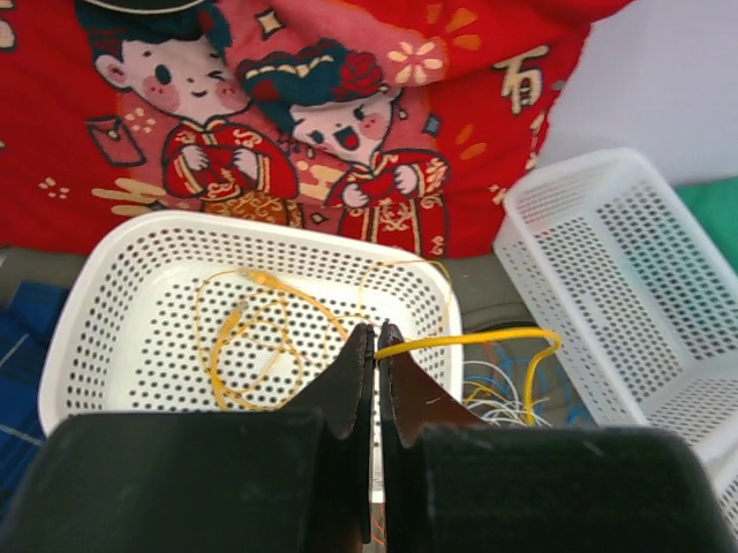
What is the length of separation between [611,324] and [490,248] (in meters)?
0.196

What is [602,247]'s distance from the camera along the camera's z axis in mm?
654

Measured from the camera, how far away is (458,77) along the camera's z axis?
40.6 centimetres

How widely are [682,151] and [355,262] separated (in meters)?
0.507

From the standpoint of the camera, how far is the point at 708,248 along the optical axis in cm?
57.2

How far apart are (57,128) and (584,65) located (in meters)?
0.574

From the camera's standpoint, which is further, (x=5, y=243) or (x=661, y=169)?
(x=661, y=169)

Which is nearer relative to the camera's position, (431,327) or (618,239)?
(431,327)

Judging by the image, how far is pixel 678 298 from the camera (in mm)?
610

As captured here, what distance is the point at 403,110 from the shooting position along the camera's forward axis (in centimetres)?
42.2

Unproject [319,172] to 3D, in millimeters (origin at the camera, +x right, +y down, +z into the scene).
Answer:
(-54, -103, 441)

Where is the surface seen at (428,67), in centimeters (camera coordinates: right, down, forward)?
(4.4, -17.2, 36.7)

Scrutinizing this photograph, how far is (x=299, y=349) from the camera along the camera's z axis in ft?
1.622

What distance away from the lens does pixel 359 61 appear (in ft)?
1.203

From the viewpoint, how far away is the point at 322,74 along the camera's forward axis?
381 millimetres

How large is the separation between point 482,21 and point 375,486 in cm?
38.8

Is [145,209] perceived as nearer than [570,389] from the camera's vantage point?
Yes
